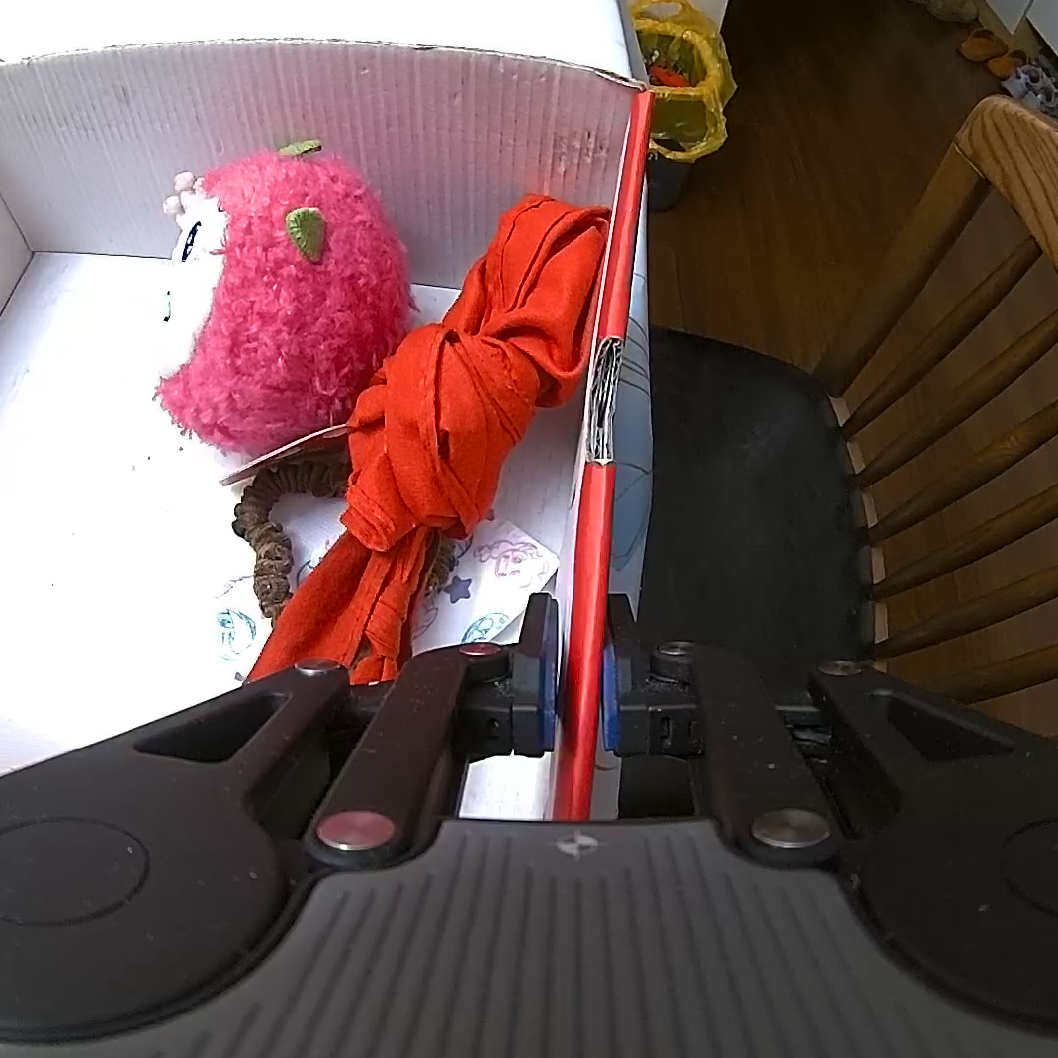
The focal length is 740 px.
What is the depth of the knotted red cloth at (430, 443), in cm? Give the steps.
Real size: about 4.5 cm
Edge pixels: (358, 399), (498, 486)
Size in pixels = sqrt((498 - 358)^2 + (486 - 399)^2) = 165 px
Distance = focal length * real size / size in pixels = 740 * 4.5 / 165 = 20.2 cm
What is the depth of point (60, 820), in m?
0.050
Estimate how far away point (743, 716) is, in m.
0.080
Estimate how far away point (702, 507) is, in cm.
58.2
